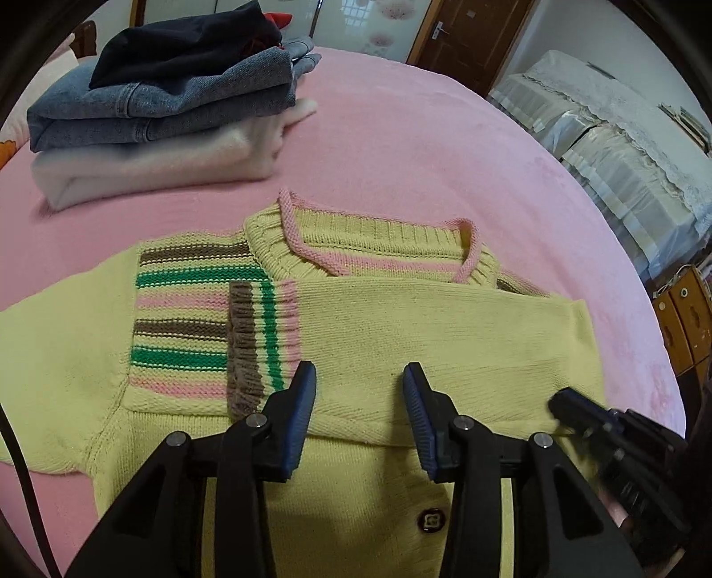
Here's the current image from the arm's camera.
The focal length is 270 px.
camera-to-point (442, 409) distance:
8.5 cm
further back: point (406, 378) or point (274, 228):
point (274, 228)
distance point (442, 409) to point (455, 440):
1.5 cm
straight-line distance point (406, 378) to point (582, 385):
15.5 cm
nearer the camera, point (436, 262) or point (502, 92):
point (436, 262)
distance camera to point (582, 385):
14.5 cm
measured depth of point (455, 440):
7.1 cm
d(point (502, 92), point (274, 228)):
203.4 cm
